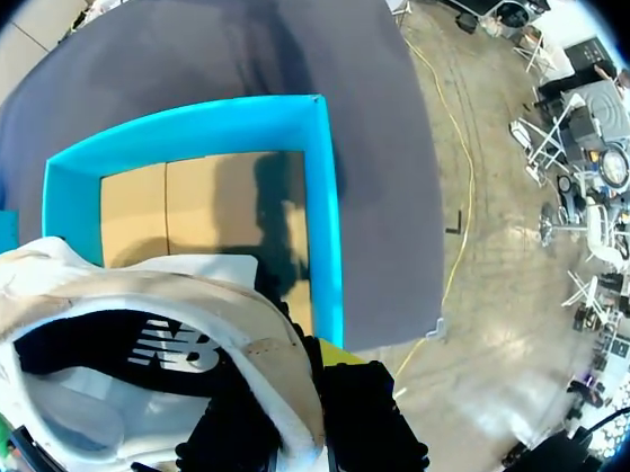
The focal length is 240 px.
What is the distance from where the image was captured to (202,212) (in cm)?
31.6

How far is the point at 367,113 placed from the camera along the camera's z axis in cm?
35.5

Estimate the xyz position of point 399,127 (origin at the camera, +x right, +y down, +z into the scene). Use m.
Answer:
(0.147, -0.187, 0.364)

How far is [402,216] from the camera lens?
36.6cm

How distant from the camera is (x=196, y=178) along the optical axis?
1.027 ft

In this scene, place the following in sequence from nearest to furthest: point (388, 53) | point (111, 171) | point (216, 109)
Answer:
point (216, 109), point (111, 171), point (388, 53)

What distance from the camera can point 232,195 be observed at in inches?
12.68

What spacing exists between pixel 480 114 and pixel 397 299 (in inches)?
70.26

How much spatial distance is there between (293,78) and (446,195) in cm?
123.1

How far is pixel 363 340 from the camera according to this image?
361 millimetres

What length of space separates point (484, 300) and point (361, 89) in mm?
1651

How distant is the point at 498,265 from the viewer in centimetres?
135.0

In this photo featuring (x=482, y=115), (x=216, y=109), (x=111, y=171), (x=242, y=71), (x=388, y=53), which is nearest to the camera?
(x=216, y=109)

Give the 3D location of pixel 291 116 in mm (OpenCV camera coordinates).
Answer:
(-23, -126, 228)

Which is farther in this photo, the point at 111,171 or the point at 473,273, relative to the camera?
the point at 473,273

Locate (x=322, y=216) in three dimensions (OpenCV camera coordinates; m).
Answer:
(0.008, -0.019, 0.236)

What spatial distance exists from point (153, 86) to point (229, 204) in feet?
0.949

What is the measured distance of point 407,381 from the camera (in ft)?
4.180

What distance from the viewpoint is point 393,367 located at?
49.41 inches

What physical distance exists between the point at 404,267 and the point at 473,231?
1.283m

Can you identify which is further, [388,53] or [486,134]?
[486,134]

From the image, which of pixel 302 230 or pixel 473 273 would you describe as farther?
pixel 473 273

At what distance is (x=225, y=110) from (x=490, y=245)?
1.734 m
